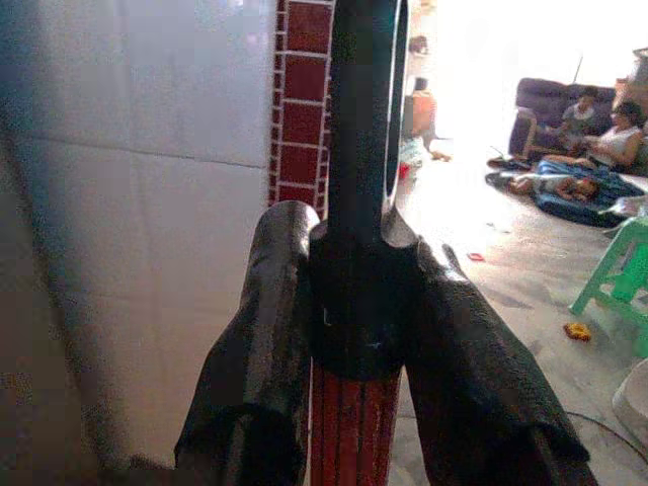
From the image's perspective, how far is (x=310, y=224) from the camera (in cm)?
9.9

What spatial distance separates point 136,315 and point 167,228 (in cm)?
17.5

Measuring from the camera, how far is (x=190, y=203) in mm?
542

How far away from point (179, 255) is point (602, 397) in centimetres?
126.3

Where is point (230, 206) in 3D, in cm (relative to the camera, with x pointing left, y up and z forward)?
(12.5, 4.7, 53.6)

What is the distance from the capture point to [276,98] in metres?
0.462

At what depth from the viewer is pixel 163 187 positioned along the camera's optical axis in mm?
537

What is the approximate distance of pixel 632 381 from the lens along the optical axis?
113.3 cm

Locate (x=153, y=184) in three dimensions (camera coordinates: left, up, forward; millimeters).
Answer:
(225, 74, 537)

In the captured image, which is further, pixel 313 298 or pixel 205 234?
pixel 205 234

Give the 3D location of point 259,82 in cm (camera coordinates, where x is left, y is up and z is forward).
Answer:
(7.4, 17.7, 45.9)

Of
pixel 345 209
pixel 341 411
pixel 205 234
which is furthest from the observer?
pixel 205 234

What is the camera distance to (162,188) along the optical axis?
538 millimetres

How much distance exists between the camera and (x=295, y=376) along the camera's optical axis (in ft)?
0.201

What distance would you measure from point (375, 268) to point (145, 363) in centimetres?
72.5

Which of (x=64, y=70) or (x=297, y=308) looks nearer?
(x=297, y=308)

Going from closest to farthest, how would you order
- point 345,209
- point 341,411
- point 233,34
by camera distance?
1. point 345,209
2. point 341,411
3. point 233,34

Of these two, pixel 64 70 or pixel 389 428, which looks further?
pixel 64 70

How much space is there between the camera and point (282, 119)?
1.546 ft

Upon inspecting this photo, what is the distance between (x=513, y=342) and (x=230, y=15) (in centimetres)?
46.5

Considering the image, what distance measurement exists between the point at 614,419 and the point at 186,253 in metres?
1.223

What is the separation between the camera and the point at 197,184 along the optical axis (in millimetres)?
529

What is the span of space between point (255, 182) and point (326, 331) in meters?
0.454
